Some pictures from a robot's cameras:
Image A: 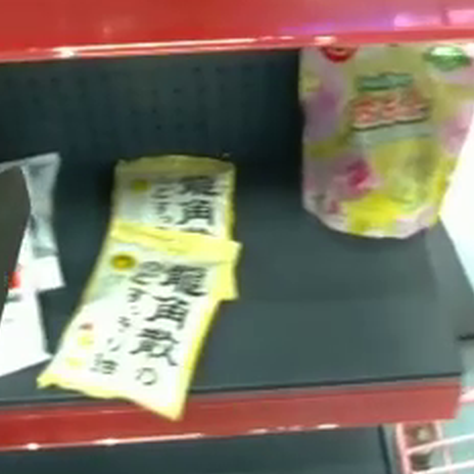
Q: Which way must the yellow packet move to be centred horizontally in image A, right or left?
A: Right
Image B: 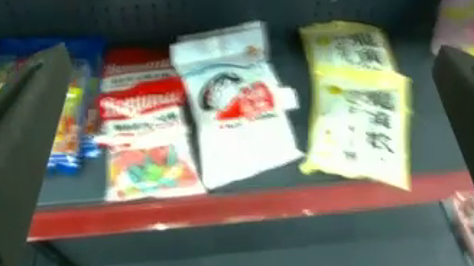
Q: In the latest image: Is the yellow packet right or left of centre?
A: Right
